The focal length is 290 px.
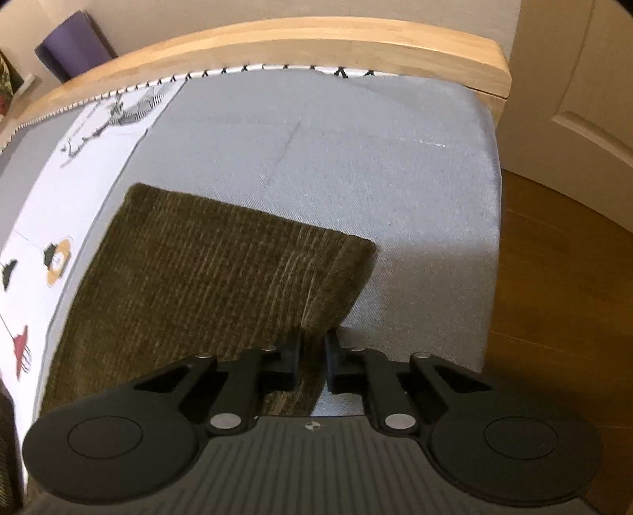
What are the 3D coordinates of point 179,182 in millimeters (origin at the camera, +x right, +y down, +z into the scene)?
(-112, -72, 229)

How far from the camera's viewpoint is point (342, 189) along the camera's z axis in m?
0.197

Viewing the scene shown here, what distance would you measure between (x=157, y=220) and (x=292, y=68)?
0.205m

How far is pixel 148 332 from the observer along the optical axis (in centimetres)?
17.8

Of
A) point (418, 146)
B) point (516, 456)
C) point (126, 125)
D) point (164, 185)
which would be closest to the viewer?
point (516, 456)

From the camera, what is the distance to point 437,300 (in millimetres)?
159

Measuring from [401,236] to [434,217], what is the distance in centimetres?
2.7

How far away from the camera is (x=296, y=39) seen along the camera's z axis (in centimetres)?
25.2

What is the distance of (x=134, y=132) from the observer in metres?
0.282

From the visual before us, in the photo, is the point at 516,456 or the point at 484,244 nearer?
the point at 516,456

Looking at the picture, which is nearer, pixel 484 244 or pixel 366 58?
pixel 484 244

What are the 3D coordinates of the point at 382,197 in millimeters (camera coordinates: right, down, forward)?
(47, -46, 189)

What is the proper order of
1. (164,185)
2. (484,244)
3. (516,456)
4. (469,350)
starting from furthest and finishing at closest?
(164,185), (484,244), (469,350), (516,456)

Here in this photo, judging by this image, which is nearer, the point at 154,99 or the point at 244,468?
the point at 244,468

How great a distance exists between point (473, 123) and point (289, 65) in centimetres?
20.1

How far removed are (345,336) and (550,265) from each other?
3.223 ft

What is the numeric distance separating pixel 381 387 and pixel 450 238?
0.128 meters

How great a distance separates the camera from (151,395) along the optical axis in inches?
2.43

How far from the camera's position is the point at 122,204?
226mm

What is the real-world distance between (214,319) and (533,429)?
0.170 m

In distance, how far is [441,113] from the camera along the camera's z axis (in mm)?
208

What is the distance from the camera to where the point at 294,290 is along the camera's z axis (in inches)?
6.75

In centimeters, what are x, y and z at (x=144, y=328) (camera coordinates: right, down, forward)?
(-11.6, 4.2, 18.0)
